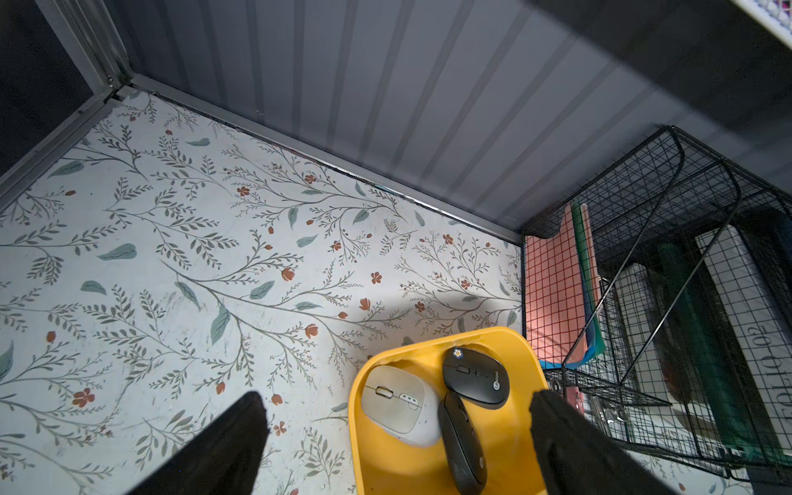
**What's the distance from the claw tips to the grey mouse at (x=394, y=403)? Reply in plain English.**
Straight-line range from the fingertips to the grey mouse at (x=394, y=403): 22.9 cm.

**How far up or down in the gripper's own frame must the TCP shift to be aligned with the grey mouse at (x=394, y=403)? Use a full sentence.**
For the arm to point straight at the grey mouse at (x=394, y=403), its up/down shift in gripper coordinates is 18.6 cm down.

